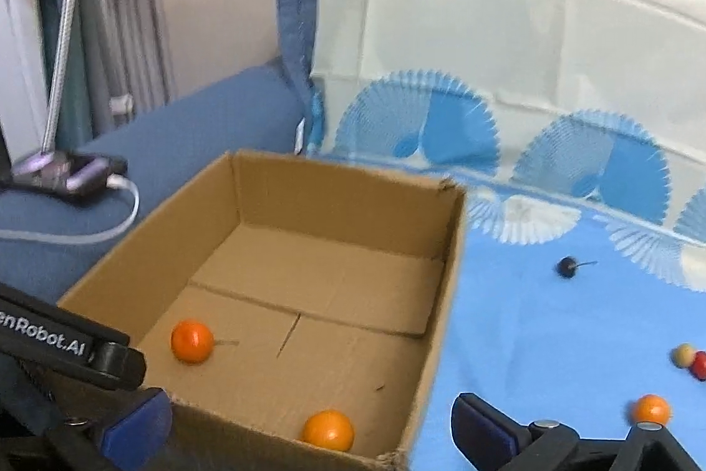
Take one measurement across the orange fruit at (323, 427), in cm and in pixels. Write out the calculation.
Physical size ≈ 3.5 cm
Edge pixels: (306, 422), (353, 436)
Size in pixels = √((353 - 306)² + (436 - 422)²) = 49 px
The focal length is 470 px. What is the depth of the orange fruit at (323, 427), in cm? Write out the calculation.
Distance = focal length × physical size / size in pixels = 470 × 3.5 / 49 = 33.6 cm
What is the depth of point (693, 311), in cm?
45.8
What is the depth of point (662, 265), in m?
0.53
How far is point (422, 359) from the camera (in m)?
0.41
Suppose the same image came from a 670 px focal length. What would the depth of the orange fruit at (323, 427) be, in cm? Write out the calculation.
Distance = focal length × physical size / size in pixels = 670 × 3.5 / 49 = 47.9 cm
